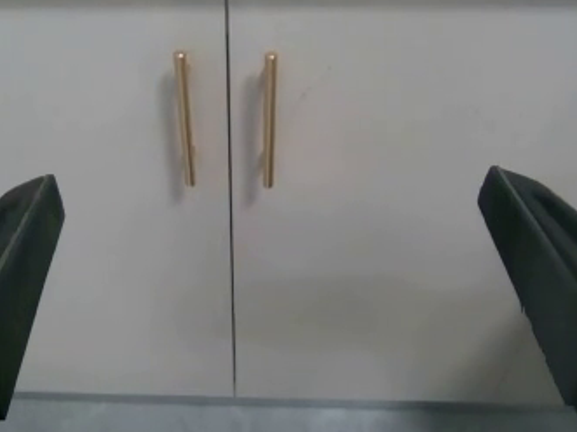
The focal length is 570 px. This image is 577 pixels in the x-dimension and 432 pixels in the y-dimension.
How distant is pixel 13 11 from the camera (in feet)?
1.599

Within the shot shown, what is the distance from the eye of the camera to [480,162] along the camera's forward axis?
641 millimetres

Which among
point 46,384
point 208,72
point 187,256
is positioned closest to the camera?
point 208,72

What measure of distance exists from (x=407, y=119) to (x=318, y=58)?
0.393 feet

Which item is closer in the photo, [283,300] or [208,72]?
[208,72]

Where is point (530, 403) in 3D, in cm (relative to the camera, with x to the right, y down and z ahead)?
(41.4, 32.2, 101.3)

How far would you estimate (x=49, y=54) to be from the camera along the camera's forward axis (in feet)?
1.702

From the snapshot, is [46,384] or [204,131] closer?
[204,131]

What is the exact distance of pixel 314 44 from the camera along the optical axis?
53.3 centimetres

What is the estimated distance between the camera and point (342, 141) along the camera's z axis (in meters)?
0.612

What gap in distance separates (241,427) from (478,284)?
1.698ft

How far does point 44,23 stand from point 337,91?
11.20 inches

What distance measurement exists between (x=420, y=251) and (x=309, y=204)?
0.548 ft

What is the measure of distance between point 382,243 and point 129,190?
315 millimetres

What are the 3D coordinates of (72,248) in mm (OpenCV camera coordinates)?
(-270, 40, 689)

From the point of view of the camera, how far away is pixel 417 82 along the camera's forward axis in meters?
0.571

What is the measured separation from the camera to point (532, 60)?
1.846ft

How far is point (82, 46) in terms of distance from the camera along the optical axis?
51.6cm

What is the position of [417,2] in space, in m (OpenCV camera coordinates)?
(0.113, -0.188, 0.511)

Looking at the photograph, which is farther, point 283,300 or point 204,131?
point 283,300

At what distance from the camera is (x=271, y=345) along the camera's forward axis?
2.818 feet

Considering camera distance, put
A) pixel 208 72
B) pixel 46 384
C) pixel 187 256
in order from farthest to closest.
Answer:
1. pixel 46 384
2. pixel 187 256
3. pixel 208 72
